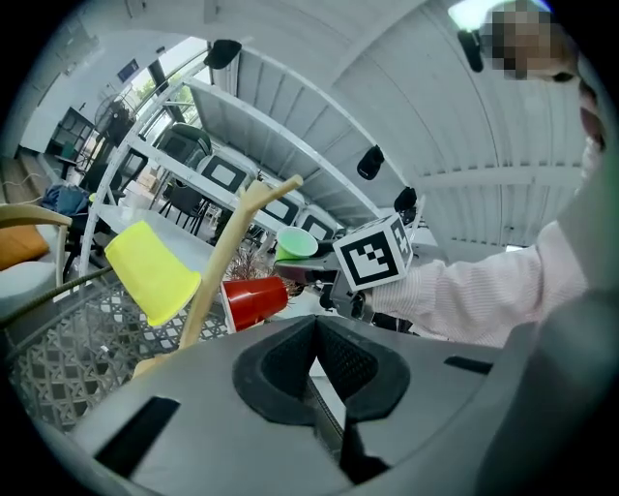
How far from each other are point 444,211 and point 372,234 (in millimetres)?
3218

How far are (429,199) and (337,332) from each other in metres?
3.074

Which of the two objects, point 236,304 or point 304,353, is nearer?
point 304,353

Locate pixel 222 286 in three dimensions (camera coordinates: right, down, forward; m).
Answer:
(-0.096, 0.044, 0.139)

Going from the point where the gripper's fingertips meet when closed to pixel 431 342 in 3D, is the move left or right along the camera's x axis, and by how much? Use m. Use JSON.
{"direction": "right", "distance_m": 0.055}

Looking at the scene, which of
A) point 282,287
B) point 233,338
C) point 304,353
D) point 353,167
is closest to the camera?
point 233,338

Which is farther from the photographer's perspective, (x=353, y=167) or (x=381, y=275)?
(x=353, y=167)

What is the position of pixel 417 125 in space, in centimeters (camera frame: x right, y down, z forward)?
(126.4, -144.6, 123.9)

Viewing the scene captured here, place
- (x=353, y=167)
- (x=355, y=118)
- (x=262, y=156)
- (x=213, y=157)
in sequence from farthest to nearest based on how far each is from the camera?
1. (x=355, y=118)
2. (x=353, y=167)
3. (x=262, y=156)
4. (x=213, y=157)

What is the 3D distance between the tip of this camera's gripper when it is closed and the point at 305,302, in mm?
1035

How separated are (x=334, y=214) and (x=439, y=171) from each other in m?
1.848

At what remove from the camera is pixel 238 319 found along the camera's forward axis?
5.13 inches

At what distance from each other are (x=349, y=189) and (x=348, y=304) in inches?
30.20

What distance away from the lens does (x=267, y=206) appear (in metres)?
0.784

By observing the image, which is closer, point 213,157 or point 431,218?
point 213,157

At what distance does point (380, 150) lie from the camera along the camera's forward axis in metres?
0.786

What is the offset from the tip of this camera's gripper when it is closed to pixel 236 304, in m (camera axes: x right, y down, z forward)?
(-0.086, 0.007, 0.023)

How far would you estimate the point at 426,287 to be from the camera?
0.523ft

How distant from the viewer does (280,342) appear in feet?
0.224

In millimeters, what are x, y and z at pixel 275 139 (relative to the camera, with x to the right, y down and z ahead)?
(-217, -610, 729)

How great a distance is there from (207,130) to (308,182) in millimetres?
974

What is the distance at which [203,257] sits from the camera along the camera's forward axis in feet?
2.490

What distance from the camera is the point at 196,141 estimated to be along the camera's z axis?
571 millimetres

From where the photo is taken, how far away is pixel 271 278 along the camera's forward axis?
188mm

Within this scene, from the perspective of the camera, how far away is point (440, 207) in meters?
2.161

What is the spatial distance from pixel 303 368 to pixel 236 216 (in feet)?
0.462

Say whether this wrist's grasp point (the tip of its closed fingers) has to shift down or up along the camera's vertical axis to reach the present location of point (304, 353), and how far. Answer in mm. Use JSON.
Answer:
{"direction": "down", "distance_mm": 21}
